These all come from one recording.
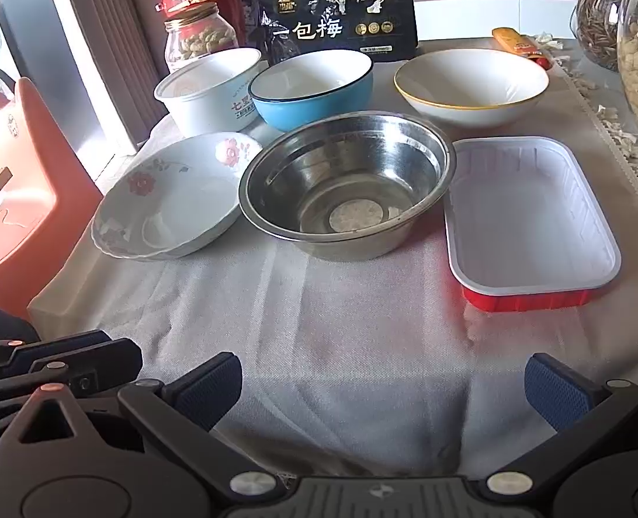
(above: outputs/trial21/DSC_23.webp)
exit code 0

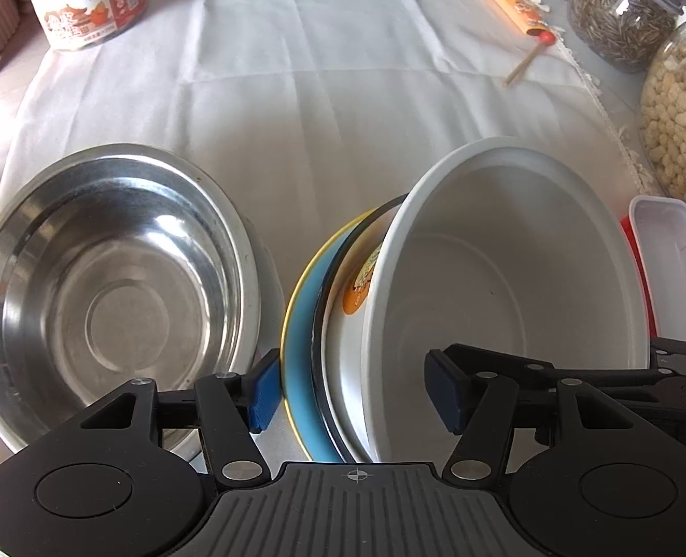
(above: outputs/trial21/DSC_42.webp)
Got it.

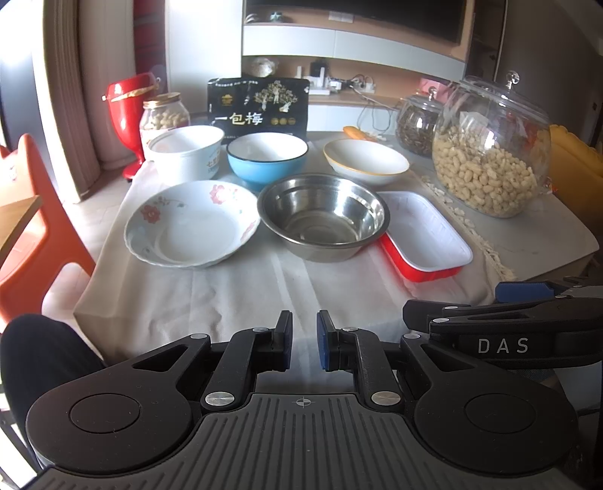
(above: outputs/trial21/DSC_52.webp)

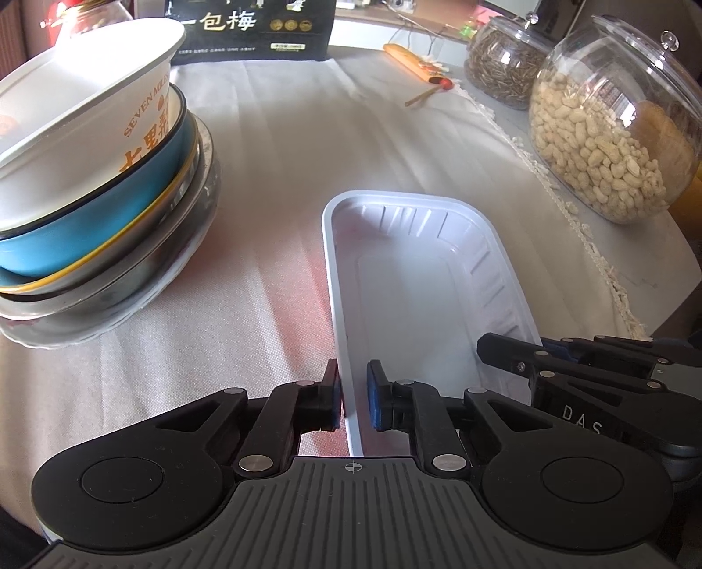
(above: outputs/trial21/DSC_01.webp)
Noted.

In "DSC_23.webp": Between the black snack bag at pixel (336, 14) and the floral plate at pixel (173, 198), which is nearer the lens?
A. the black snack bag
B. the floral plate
B.
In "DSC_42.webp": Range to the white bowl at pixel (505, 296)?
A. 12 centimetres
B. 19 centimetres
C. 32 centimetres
B.
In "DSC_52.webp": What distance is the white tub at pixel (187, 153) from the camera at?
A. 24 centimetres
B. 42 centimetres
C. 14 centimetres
B.
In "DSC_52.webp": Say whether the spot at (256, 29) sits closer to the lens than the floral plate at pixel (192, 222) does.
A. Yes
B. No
B.
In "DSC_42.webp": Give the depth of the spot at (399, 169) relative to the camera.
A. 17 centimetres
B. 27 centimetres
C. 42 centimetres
B.
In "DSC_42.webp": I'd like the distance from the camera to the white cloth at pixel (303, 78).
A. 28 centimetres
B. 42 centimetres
A.
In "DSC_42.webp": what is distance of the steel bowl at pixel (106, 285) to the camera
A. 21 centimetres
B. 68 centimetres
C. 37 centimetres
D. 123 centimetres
A.
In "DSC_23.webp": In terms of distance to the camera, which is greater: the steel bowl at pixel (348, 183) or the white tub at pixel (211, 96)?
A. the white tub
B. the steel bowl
A.
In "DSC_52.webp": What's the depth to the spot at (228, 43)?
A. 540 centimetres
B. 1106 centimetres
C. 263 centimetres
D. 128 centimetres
D.
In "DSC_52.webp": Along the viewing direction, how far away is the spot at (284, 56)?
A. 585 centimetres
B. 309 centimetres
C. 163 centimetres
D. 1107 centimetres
C.
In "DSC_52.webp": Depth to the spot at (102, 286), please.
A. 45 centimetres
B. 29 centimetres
B.
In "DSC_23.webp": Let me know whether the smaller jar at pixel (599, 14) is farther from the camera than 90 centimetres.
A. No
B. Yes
A.
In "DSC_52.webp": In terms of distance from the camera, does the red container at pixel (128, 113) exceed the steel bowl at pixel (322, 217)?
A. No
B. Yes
B.
